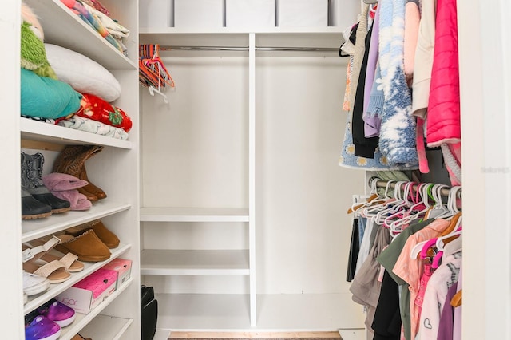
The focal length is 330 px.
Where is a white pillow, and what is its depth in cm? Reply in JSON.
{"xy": [82, 73], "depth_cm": 166.9}
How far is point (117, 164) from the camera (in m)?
2.120
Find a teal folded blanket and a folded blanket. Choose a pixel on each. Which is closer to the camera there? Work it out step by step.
Teal folded blanket: pixel (46, 96), depth: about 132.2 cm
Folded blanket: pixel (93, 127), depth: about 170.7 cm
Compare the depths: 132.2 < 170.7
Answer: teal folded blanket
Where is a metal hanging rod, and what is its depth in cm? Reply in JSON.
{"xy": [246, 49], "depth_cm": 269.9}
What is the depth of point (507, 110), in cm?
84.7
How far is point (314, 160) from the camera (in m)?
2.976
